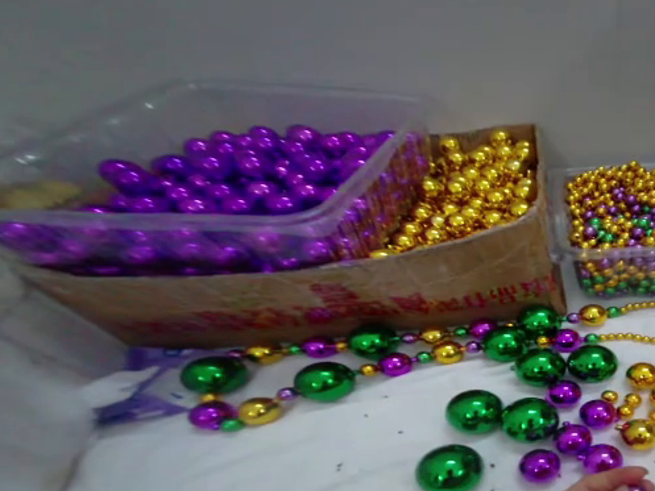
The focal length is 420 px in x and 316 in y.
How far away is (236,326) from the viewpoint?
0.65 meters

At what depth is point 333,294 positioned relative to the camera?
0.51 metres

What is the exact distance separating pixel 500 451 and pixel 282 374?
1.042 feet

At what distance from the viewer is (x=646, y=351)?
15.43 inches

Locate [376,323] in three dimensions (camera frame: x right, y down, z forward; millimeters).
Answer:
(40, 119, 576)

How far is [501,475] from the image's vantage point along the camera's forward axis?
1.081ft

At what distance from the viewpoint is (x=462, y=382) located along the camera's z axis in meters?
0.47

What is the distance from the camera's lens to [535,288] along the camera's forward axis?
0.48 meters

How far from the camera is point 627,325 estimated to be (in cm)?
44.4

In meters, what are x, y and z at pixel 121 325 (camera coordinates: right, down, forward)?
(-0.220, 0.136, 0.702)

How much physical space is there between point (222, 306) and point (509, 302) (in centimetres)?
30.0

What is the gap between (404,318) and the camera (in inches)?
21.80

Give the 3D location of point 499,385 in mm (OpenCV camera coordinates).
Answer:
(153, 194, 440)

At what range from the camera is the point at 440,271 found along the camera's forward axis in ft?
1.53

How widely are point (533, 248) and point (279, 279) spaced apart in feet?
0.82
